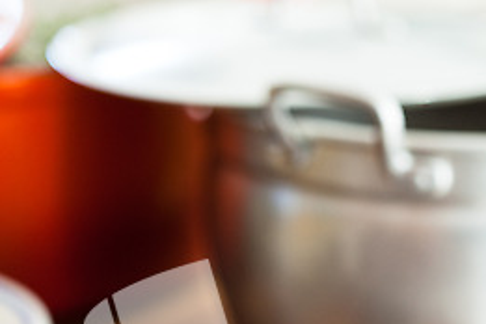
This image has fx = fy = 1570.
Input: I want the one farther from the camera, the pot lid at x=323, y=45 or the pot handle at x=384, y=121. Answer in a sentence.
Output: In this photo, of the pot lid at x=323, y=45 and the pot handle at x=384, y=121, the more distant one is the pot lid.
